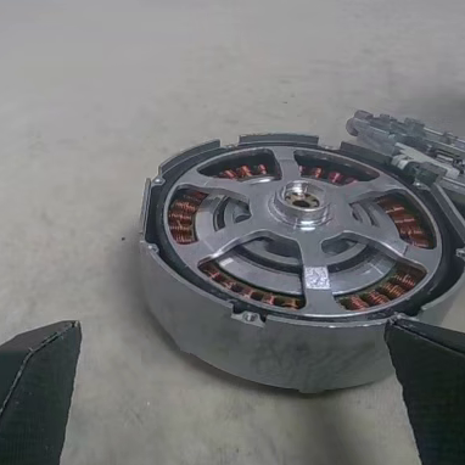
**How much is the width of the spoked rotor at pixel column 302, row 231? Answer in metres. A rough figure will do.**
0.08 m

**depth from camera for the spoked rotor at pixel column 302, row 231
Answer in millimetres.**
123 mm

